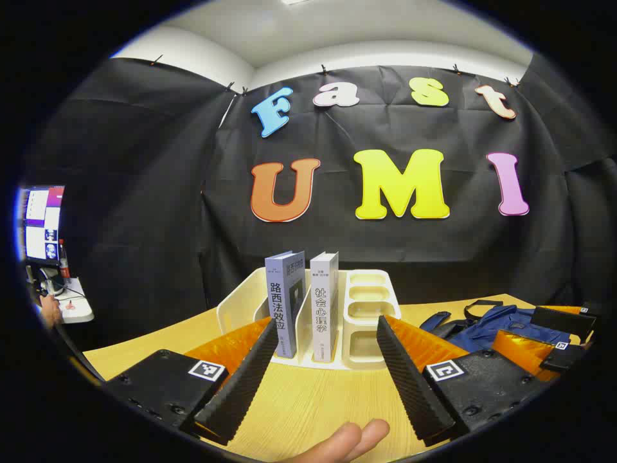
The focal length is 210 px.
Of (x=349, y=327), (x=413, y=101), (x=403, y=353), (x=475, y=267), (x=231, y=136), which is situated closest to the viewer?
(x=403, y=353)

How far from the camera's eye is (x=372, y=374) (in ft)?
0.858

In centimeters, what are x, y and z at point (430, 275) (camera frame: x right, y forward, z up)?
(41.5, 59.4, -17.4)

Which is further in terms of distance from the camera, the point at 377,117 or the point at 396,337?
the point at 377,117

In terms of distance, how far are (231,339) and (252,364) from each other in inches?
1.10

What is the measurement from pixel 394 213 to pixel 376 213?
6.7 centimetres

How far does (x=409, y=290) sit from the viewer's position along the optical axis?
61.7 cm

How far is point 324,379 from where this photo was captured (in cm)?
26.1

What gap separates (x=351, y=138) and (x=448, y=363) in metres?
0.851

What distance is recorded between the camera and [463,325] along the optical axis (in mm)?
313

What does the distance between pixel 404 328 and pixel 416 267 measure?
0.584 meters

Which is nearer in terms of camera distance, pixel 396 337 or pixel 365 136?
pixel 396 337

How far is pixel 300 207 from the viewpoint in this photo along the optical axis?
0.772m

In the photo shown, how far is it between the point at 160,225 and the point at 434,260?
3.539ft

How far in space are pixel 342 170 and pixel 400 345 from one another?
740 millimetres

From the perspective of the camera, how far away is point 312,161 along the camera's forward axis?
785 millimetres

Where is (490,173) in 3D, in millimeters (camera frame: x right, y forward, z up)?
(680, 511, 262)

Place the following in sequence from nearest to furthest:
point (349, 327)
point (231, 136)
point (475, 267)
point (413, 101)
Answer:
point (349, 327) < point (475, 267) < point (413, 101) < point (231, 136)

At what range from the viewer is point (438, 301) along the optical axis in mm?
586

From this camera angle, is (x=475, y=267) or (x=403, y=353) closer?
(x=403, y=353)

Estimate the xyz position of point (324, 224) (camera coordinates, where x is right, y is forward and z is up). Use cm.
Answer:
(5.7, 73.5, 2.8)

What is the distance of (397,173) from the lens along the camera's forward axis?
0.662m

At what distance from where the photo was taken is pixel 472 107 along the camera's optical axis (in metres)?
0.520
